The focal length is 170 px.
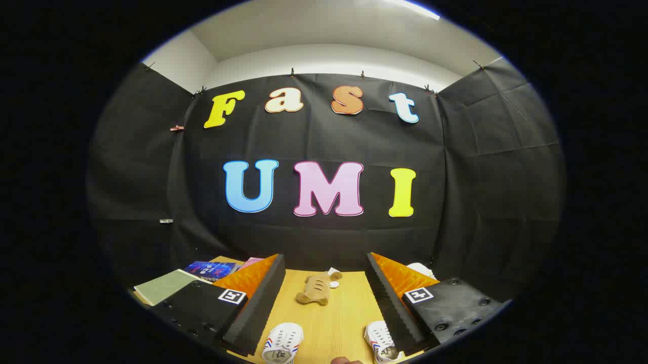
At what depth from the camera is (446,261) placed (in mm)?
729

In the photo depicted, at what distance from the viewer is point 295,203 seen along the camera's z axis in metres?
0.818

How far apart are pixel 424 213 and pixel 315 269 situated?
71.3cm

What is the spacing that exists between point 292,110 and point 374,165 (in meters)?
0.567

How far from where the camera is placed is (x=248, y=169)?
0.812 m

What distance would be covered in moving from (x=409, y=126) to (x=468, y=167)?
45.8cm

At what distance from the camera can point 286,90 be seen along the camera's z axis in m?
0.823

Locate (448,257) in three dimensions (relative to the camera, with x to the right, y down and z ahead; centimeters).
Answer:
(73.5, 47.7, 72.3)

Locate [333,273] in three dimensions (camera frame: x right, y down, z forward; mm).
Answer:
(24, 405, 609)

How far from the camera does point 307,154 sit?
32.34 inches

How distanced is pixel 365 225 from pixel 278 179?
0.526 metres

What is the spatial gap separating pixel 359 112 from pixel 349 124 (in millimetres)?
112

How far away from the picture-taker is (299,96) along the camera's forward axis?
2.703 feet

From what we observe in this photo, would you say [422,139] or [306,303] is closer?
[306,303]

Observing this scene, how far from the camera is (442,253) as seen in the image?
0.775 meters

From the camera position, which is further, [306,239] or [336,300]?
[306,239]

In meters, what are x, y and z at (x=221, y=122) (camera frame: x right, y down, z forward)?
(-0.658, -0.472, 0.804)

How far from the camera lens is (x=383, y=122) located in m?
0.840

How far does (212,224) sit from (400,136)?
1268mm

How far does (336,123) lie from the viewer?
0.828 meters

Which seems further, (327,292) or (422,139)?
(422,139)
